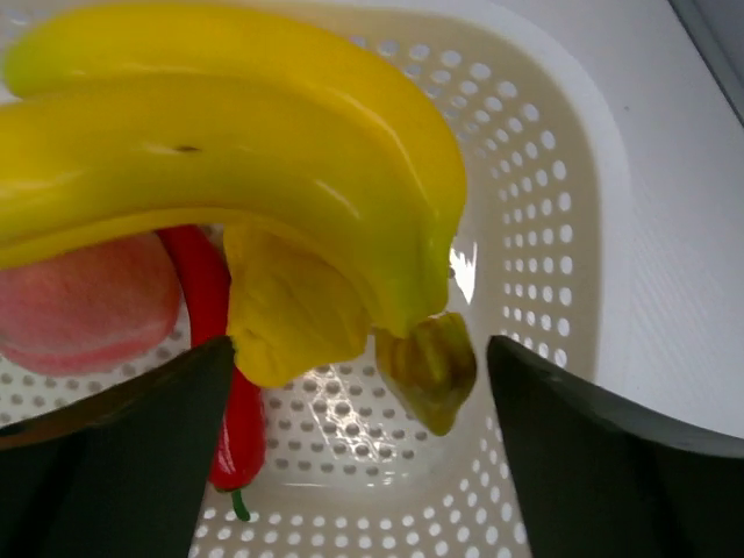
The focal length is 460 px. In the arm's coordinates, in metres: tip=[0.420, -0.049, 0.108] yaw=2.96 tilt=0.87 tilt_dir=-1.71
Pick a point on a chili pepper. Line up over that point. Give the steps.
Chili pepper: at (198, 260)
Going straight down, the gripper lands at: (369, 321)
Gap right in the picture ≈ -0.074 m
Gap up in the picture ≈ 0.029 m
Picture right, in the arm's axes = (cos(yaw), sin(yaw)) = (cos(2.96), sin(2.96)) = (-0.984, 0.181)
Picture up, in the arm's axes = (-sin(yaw), cos(yaw)) = (-0.181, -0.984)
Move = gap right × picture right + gap up × picture up = -0.074 × (-0.984, 0.181) + 0.029 × (-0.181, -0.984) = (0.068, -0.042) m
New position = tip + move = (0.420, -0.049) + (0.068, -0.042) = (0.488, -0.091) m
Length of the move = √(0.068² + (-0.042)²) = 0.080 m
Lined up before moving (within 0.02 m)? 0.080 ≥ 0.02, so no
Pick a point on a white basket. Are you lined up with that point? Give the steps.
White basket: at (355, 481)
Going straight down, the gripper lands at: (369, 321)
Gap right in the picture ≈ -0.007 m
Gap up in the picture ≈ -0.086 m
Picture right, in the arm's axes = (cos(yaw), sin(yaw)) = (cos(2.96), sin(2.96)) = (-0.984, 0.181)
Picture up, in the arm's axes = (-sin(yaw), cos(yaw)) = (-0.181, -0.984)
Move = gap right × picture right + gap up × picture up = -0.007 × (-0.984, 0.181) + (-0.086) × (-0.181, -0.984) = (0.022, 0.083) m
New position = tip + move = (0.420, -0.049) + (0.022, 0.083) = (0.442, 0.034) m
Length of the move = √(0.022² + 0.083²) = 0.086 m
Lined up (within 0.02 m)? 0.086 ≥ 0.02, so no
